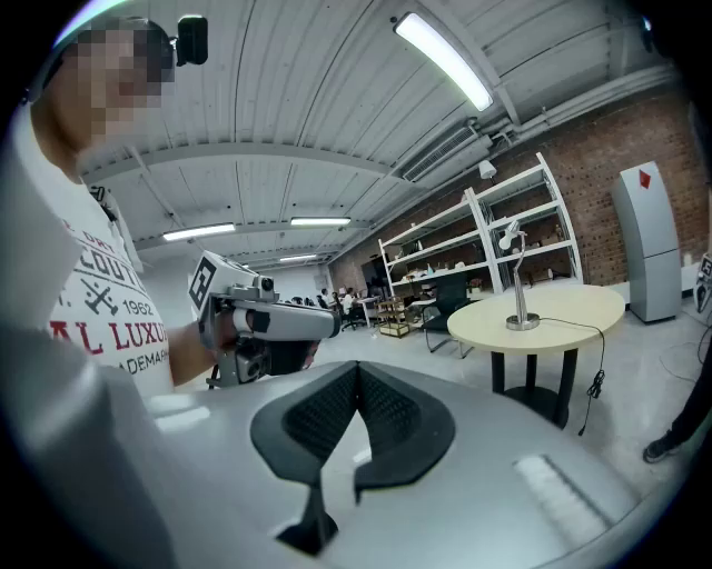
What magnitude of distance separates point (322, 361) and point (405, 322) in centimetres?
166.1

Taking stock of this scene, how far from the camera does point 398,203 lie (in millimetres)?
3444

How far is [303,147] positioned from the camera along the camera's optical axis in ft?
5.220

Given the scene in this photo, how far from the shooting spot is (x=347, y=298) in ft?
14.683

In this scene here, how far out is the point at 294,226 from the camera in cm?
343.3

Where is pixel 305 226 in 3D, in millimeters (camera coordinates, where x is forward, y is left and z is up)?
(3468, 1150, 1200)

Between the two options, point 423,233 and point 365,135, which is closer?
point 365,135

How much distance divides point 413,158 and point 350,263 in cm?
358.5

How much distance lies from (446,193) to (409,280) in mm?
1632

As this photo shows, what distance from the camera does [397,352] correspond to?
224.7 cm

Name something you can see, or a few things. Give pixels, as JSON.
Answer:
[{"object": "lamp", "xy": [517, 283]}]

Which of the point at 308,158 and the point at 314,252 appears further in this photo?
the point at 314,252

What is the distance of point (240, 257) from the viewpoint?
14.693ft

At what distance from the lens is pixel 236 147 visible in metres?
1.213

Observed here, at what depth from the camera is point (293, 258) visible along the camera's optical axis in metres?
4.978

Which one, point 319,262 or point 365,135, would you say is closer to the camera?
point 365,135

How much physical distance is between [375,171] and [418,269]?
185.4cm

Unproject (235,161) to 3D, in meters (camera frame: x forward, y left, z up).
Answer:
(1.447, 1.431, 1.394)
